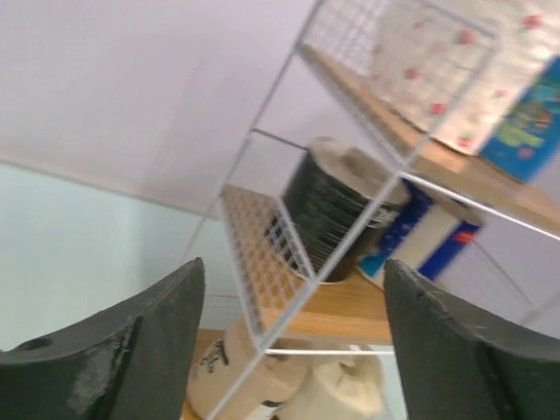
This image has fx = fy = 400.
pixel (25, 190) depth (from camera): 62.5cm.
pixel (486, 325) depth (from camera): 8.4cm.
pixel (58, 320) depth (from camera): 48.8cm.
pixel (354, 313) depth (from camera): 35.9cm.
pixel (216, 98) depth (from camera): 68.7cm.
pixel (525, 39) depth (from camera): 25.0cm.
